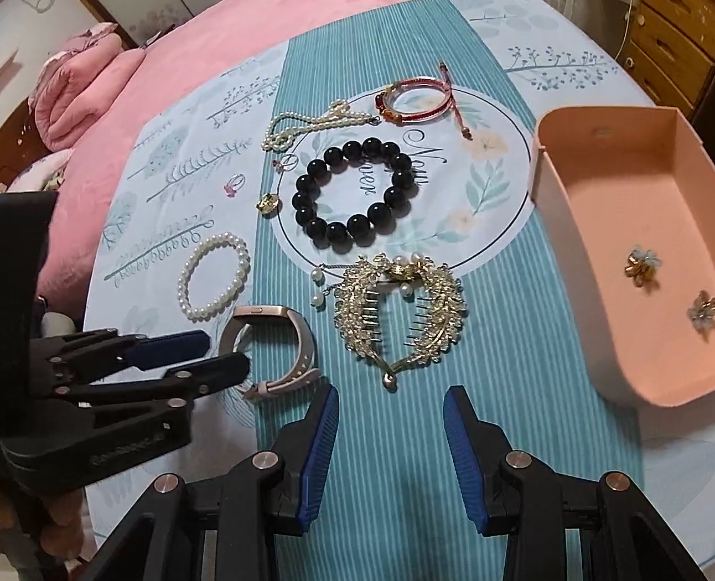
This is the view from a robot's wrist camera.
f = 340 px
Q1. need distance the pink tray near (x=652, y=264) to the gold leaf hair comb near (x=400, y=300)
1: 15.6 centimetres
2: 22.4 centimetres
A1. 1

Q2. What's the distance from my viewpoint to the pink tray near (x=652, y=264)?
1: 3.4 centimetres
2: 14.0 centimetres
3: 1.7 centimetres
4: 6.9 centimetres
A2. 2

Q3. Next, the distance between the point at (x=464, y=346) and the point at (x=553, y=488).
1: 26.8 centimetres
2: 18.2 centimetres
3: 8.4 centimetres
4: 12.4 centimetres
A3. 4

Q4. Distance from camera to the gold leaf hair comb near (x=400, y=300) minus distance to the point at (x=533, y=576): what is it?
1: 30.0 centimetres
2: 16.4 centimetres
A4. 2

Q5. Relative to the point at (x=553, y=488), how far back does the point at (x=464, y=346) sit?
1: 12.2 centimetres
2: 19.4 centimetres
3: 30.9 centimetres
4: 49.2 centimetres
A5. 1

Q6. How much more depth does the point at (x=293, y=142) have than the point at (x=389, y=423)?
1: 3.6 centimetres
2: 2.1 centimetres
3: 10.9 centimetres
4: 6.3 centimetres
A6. 3

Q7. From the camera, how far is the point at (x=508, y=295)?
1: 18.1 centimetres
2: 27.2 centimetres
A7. 1

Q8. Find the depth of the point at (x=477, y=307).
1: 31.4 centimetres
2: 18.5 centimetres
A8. 2

